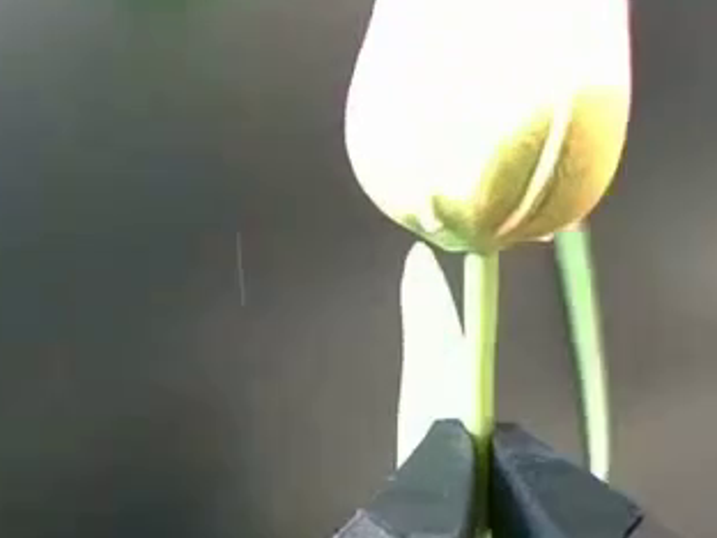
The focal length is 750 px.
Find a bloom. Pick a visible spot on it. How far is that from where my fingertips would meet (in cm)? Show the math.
Where the fingertips would meet: pixel (482, 452), depth ~ 11.0 cm
Bloom: pixel (490, 83), depth ~ 8.6 cm
Forward = object depth - fingertip depth = 8.6 - 11.0 = -2.4 cm
Right of the fingertips ~ -0.1 cm
Down from the fingertips ~ -4.6 cm
Distance = sqrt(forward**2 + right**2 + down**2) = sqrt((-2.4)**2 + (-0.1)**2 + (-4.6)**2) = 5.2 cm
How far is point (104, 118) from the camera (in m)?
0.192
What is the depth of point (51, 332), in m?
0.177
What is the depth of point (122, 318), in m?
0.184
